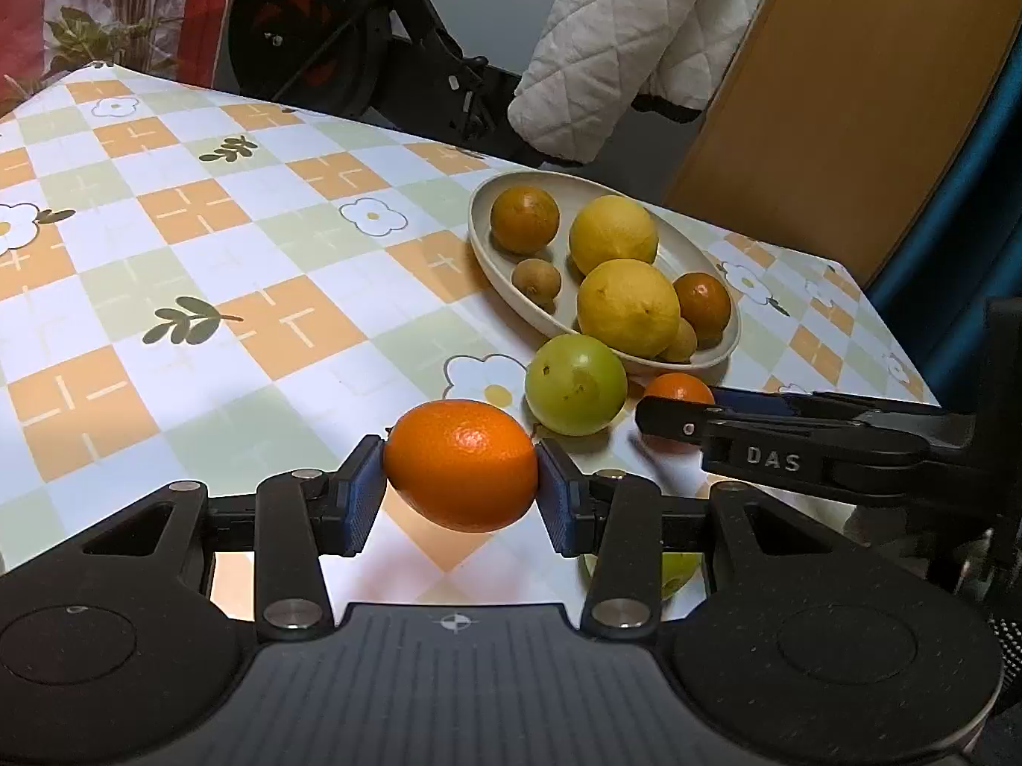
Which is closer to the camera if you compare the wooden board near (865, 71) and the green fruit near (575, 387)?
green fruit
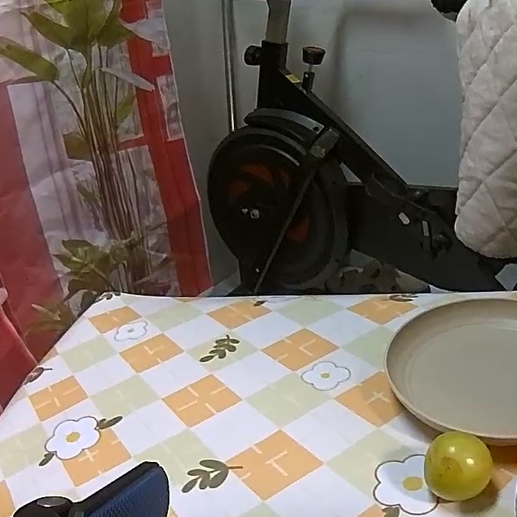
Which is closer to the camera if you compare the exercise bike and the beige plate?
beige plate
